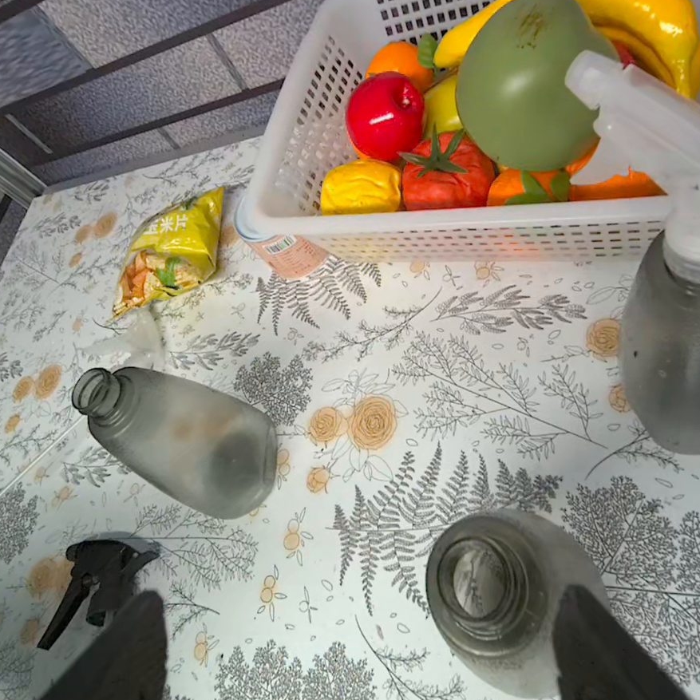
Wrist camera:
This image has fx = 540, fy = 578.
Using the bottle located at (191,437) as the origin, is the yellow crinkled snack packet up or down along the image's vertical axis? up
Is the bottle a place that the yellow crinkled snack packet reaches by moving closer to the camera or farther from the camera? closer
